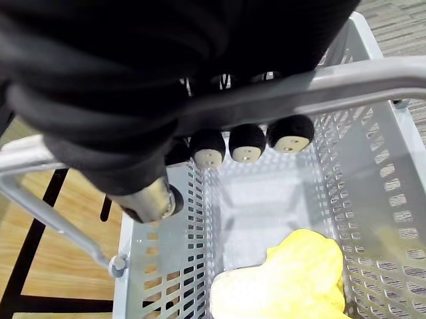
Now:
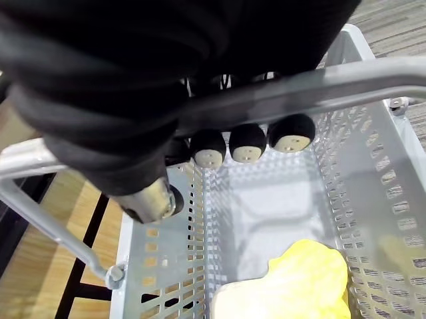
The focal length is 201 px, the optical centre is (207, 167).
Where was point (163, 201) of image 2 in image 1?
on the gripper
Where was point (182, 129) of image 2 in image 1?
on the gripper
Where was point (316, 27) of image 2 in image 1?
on the gripper
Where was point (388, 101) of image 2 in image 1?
hidden
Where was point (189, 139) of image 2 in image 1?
on the gripper
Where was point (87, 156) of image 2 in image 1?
on the gripper
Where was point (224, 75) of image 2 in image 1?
on the gripper
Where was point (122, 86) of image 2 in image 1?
on the gripper
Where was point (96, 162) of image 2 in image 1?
on the gripper
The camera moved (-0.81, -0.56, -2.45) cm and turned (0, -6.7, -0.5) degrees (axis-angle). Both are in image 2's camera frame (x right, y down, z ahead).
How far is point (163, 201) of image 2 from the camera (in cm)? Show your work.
Match in image 1: it moves with the camera, so can't triangulate
Depth ≈ 8.7 cm
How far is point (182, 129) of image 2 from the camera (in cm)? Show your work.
Match in image 1: it moves with the camera, so can't triangulate
Depth ≈ 8.6 cm
